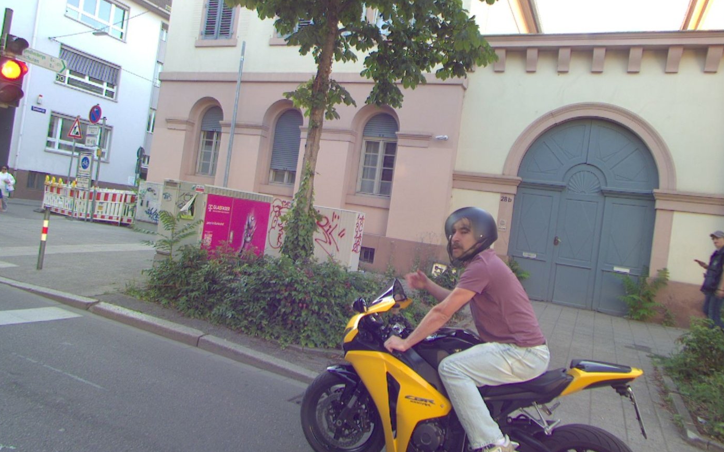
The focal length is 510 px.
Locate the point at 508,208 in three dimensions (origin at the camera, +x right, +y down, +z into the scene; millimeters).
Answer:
(3208, -372, 11345)

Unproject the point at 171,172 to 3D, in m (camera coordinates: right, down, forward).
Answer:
(-5.61, -1.51, 15.00)

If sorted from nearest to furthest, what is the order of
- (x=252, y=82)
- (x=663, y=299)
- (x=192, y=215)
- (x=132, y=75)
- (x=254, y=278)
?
1. (x=254, y=278)
2. (x=192, y=215)
3. (x=663, y=299)
4. (x=252, y=82)
5. (x=132, y=75)

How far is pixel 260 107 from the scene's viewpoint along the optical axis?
13737 millimetres

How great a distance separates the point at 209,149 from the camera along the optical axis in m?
15.3

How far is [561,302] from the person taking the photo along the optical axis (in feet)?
36.2

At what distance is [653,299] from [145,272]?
30.9ft

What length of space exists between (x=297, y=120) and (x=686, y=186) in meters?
9.09

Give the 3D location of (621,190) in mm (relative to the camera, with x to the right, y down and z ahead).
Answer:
(5312, -698, 10553)

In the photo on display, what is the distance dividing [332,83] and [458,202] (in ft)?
19.4

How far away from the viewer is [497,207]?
11453 millimetres

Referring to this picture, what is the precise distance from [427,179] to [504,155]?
176 centimetres

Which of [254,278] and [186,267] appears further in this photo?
[186,267]

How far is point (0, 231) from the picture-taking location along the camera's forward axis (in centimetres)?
1092

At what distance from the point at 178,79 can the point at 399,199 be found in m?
7.77

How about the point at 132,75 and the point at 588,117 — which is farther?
the point at 132,75

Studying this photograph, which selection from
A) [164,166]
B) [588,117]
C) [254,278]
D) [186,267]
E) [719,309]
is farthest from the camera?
[164,166]

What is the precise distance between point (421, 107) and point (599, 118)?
380 cm

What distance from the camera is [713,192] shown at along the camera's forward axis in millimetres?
9807

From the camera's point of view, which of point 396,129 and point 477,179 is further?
point 396,129

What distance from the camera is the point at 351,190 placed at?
1279 centimetres

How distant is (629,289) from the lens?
10352 millimetres

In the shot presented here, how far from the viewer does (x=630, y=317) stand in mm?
10185
